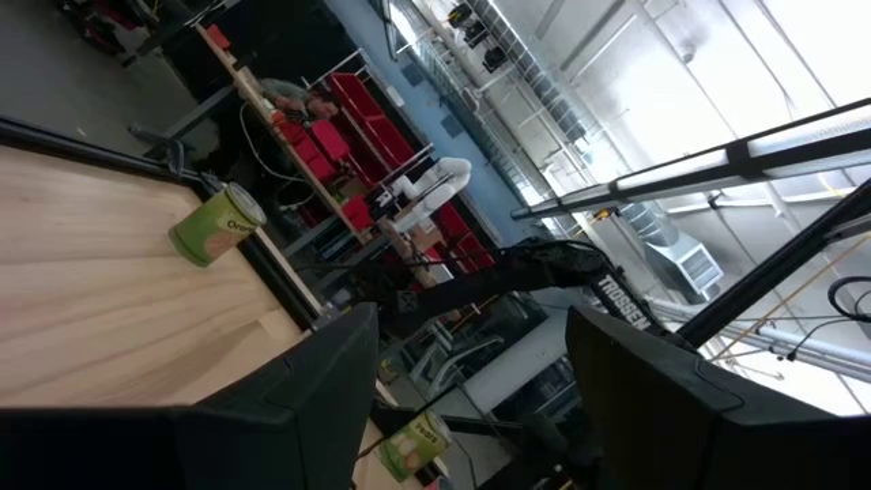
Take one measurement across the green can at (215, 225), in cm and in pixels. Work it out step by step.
True size: about 6.3 cm
Opposite edges: (201, 206), (231, 246)
Size in pixels = sqrt((231 - 201)^2 + (246 - 206)^2) = 50 px
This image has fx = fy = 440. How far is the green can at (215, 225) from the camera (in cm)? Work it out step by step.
Depth = focal length * true size / size in pixels = 440 * 6.3 / 50 = 55.4 cm
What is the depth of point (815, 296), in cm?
281.2
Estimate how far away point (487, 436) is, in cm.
83.9
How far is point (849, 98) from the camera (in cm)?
209.0
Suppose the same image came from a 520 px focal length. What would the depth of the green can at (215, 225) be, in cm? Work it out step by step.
Depth = focal length * true size / size in pixels = 520 * 6.3 / 50 = 65.5 cm
